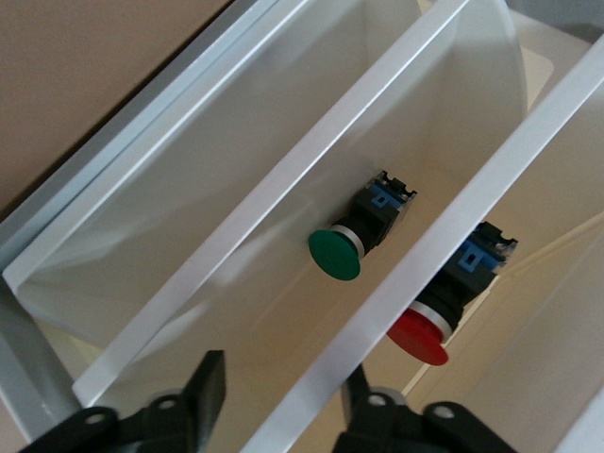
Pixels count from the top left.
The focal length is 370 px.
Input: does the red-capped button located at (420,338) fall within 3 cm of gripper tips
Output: no
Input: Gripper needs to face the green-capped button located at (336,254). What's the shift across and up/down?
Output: right: 2.9 cm / up: 4.3 cm
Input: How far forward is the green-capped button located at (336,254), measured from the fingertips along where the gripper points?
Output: around 6.2 cm
